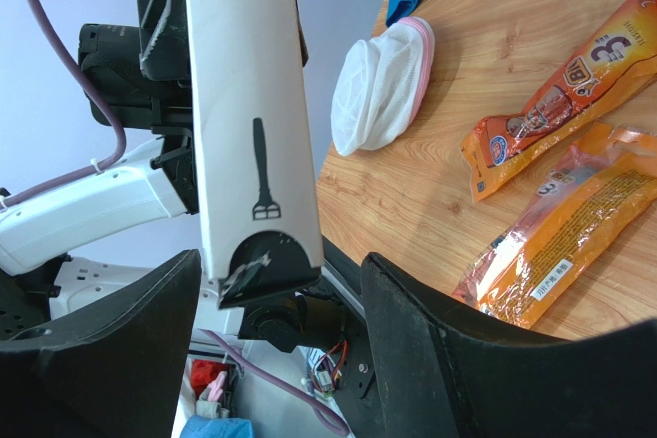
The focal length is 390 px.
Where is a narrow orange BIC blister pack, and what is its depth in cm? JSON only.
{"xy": [613, 172], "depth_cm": 25.8}
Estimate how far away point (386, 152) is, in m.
0.533
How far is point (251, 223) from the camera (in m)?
0.105
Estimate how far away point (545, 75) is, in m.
0.336
